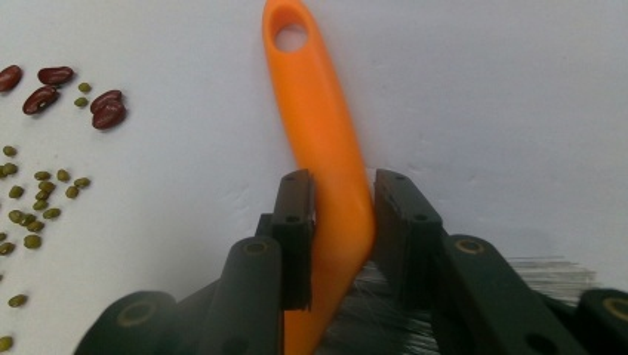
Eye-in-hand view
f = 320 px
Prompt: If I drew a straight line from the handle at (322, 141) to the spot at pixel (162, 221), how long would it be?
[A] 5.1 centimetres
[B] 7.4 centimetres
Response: B

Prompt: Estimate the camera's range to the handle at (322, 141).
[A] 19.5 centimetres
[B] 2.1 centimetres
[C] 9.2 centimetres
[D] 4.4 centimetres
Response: C

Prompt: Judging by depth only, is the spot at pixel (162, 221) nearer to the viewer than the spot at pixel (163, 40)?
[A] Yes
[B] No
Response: A

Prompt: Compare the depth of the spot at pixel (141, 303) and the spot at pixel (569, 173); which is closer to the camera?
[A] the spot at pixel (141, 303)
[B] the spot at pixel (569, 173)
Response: A

